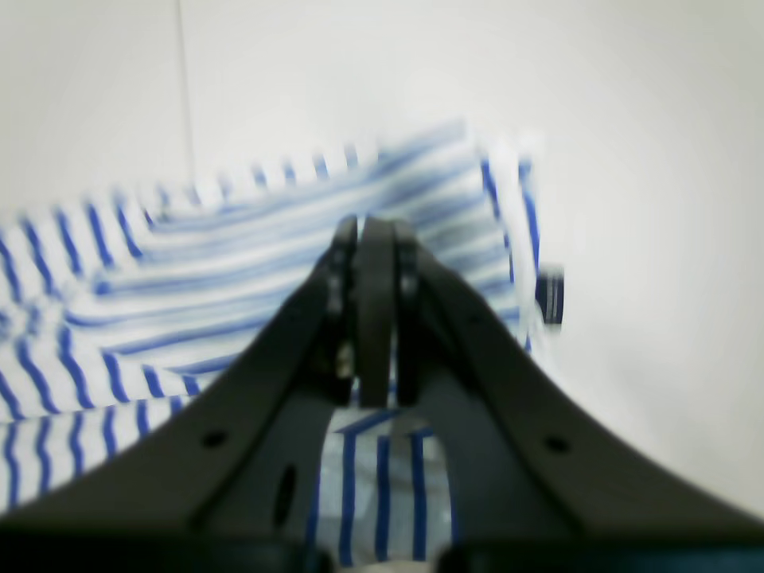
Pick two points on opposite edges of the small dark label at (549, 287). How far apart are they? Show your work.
True span ≈ 3.1 cm
Opposite edges: (549, 266), (549, 325)
Span in the image = 325 - 266 = 59 px
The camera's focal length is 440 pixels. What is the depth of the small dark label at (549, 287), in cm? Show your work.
Distance from the camera = focal length × true span / span in the image = 440 × 3.1 / 59 = 23.1 cm
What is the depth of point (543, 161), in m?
0.237
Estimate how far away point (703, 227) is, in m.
0.229
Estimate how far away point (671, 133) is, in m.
0.236
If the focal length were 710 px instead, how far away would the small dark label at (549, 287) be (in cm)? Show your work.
Distance from the camera = focal length × true span / span in the image = 710 × 3.1 / 59 = 37.3 cm
